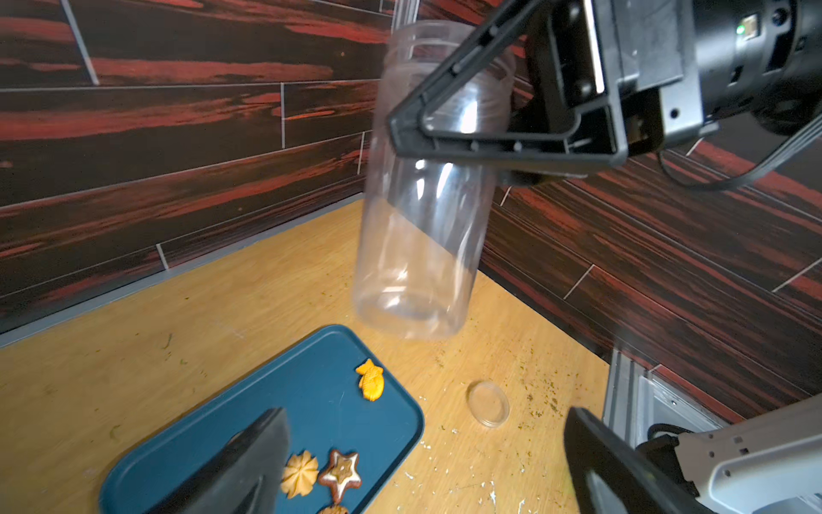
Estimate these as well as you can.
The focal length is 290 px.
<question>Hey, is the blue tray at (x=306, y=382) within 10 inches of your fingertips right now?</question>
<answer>no</answer>
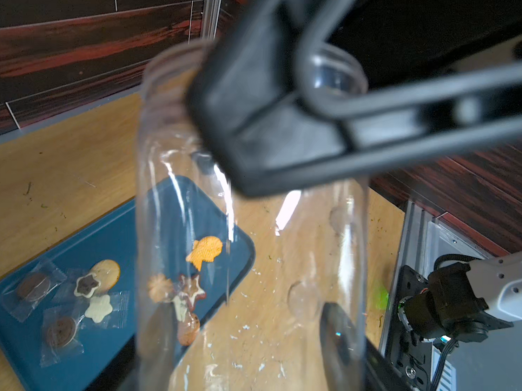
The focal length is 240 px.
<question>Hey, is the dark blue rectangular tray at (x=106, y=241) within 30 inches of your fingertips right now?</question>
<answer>yes</answer>
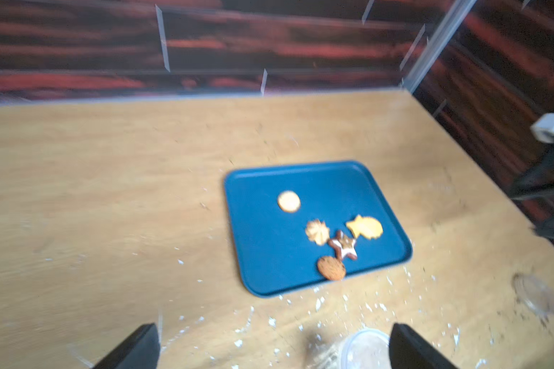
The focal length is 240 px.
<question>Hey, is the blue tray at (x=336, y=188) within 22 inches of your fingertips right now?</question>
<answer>yes</answer>
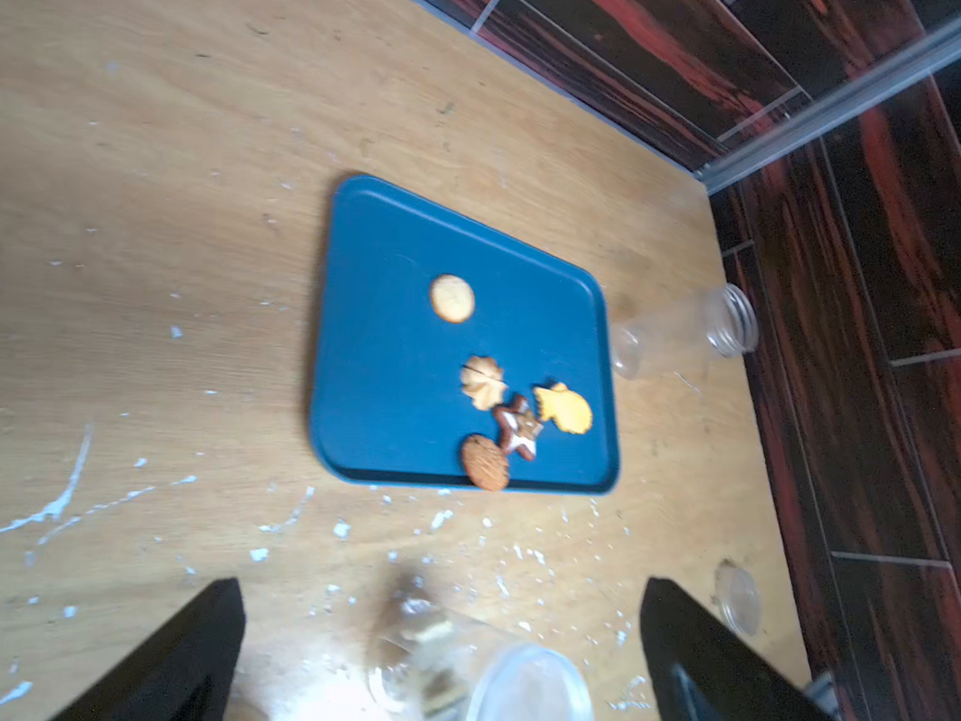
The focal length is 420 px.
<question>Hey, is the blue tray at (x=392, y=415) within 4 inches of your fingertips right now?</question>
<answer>no</answer>
